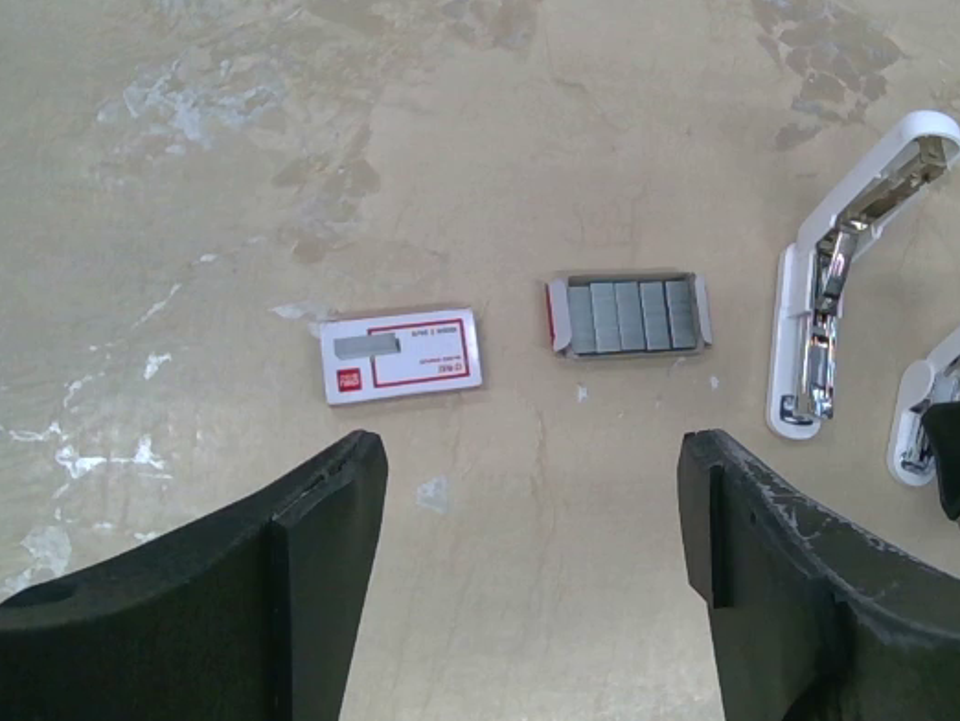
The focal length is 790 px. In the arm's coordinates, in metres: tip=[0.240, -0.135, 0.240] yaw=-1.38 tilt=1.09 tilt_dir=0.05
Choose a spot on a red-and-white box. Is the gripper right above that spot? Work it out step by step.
Red-and-white box: pixel (401, 354)
Spot straight below the gripper: (434, 485)
Error right in the image ≈ -0.019 m
Error up in the image ≈ 0.057 m
Image right, in the arm's axes = (cos(yaw), sin(yaw)) = (cos(-1.38), sin(-1.38)) = (0.190, -0.982)
Image up, in the arm's axes = (-sin(yaw), cos(yaw)) = (0.982, 0.190)
Move = error right * image right + error up * image up = -0.019 * (0.190, -0.982) + 0.057 * (0.982, 0.190) = (0.052, 0.029) m
New position = tip + move = (0.240, -0.135) + (0.052, 0.029) = (0.292, -0.106) m
Distance to move = sqrt(0.052^2 + 0.029^2) = 0.060 m
Lined up (within 0.02 m)? 0.060 >= 0.02, so no
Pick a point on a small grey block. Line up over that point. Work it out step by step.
Small grey block: pixel (677, 289)
Spot straight below the gripper: (434, 485)
Error right in the image ≈ 0.117 m
Error up in the image ≈ 0.100 m
Image right, in the arm's axes = (cos(yaw), sin(yaw)) = (cos(-1.38), sin(-1.38)) = (0.190, -0.982)
Image up, in the arm's axes = (-sin(yaw), cos(yaw)) = (0.982, 0.190)
Move = error right * image right + error up * image up = 0.117 * (0.190, -0.982) + 0.100 * (0.982, 0.190) = (0.120, -0.096) m
New position = tip + move = (0.240, -0.135) + (0.120, -0.096) = (0.360, -0.231) m
Distance to move = sqrt(0.120^2 + (-0.096)^2) = 0.154 m
Lined up before the move (within 0.02 m)? 0.154 >= 0.02, so no
